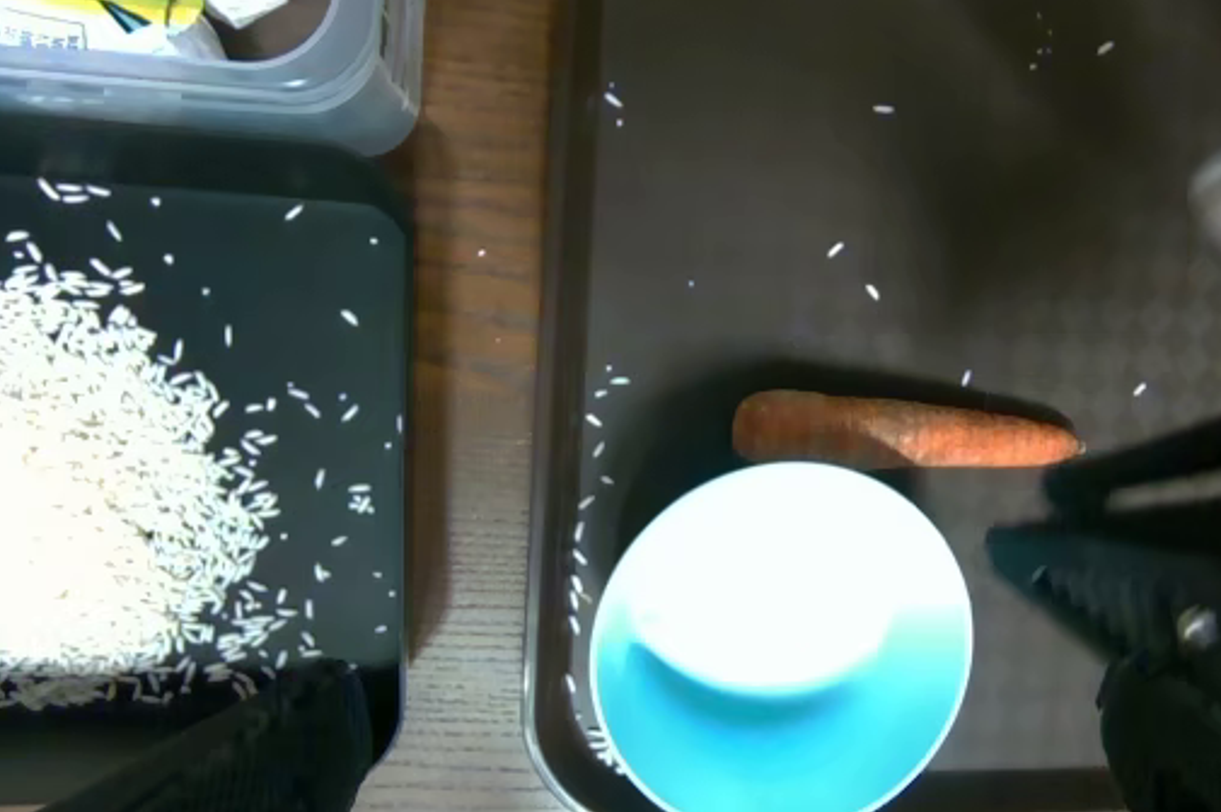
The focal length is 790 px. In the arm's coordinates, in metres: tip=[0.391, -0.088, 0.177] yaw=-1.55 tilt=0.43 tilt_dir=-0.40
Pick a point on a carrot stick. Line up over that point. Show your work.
Carrot stick: pixel (859, 433)
Where the gripper would land: (629, 485)
Gap right in the picture ≈ 0.081 m
Gap up in the picture ≈ 0.017 m
Picture right, in the arm's axes = (cos(yaw), sin(yaw)) = (cos(-1.55), sin(-1.55)) = (0.021, -1.000)
Picture up, in the arm's axes = (-sin(yaw), cos(yaw)) = (1.000, 0.021)
Move = gap right × picture right + gap up × picture up = 0.081 × (0.021, -1.000) + 0.017 × (1.000, 0.021) = (0.019, -0.081) m
New position = tip + move = (0.391, -0.088) + (0.019, -0.081) = (0.410, -0.169) m
Length of the move = √(0.019² + (-0.081)²) = 0.083 m
Lined up before the move (within 0.02 m)? 0.083 ≥ 0.02, so no
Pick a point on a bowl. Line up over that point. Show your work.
Bowl: pixel (779, 646)
Where the gripper would land: (629, 485)
Gap right in the picture ≈ 0.054 m
Gap up in the picture ≈ -0.060 m
Picture right, in the arm's axes = (cos(yaw), sin(yaw)) = (cos(-1.55), sin(-1.55)) = (0.021, -1.000)
Picture up, in the arm's axes = (-sin(yaw), cos(yaw)) = (1.000, 0.021)
Move = gap right × picture right + gap up × picture up = 0.054 × (0.021, -1.000) + (-0.060) × (1.000, 0.021) = (-0.059, -0.055) m
New position = tip + move = (0.391, -0.088) + (-0.059, -0.055) = (0.332, -0.143) m
Length of the move = √((-0.059)² + (-0.055)²) = 0.081 m
Lined up before the move (within 0.02 m)? 0.081 ≥ 0.02, so no
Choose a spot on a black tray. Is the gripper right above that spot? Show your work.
Black tray: pixel (279, 271)
Where the gripper would land: (629, 485)
Gap right in the picture ≈ -0.111 m
Gap up in the picture ≈ 0.069 m
Picture right, in the arm's axes = (cos(yaw), sin(yaw)) = (cos(-1.55), sin(-1.55)) = (0.021, -1.000)
Picture up, in the arm's axes = (-sin(yaw), cos(yaw)) = (1.000, 0.021)
Move = gap right × picture right + gap up × picture up = -0.111 × (0.021, -1.000) + 0.069 × (1.000, 0.021) = (0.067, 0.112) m
New position = tip + move = (0.391, -0.088) + (0.067, 0.112) = (0.458, 0.024) m
Length of the move = √(0.067² + 0.112²) = 0.131 m
Lined up (within 0.02 m)? 0.131 ≥ 0.02, so no
